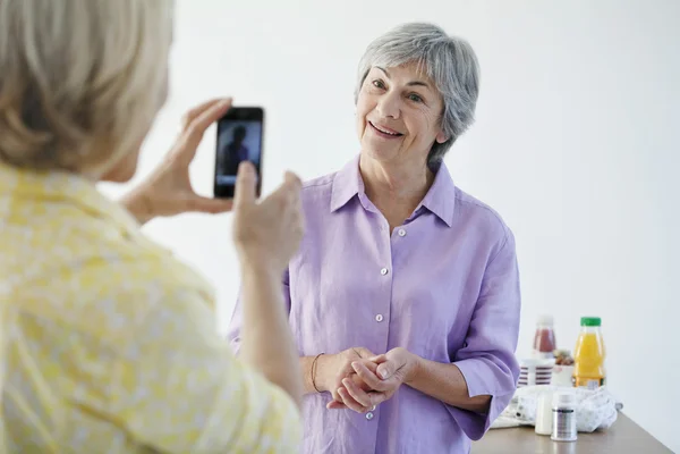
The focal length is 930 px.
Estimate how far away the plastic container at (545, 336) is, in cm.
291.2
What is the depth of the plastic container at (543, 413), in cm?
230.3
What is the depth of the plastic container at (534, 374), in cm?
272.9
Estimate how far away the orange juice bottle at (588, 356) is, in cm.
277.9
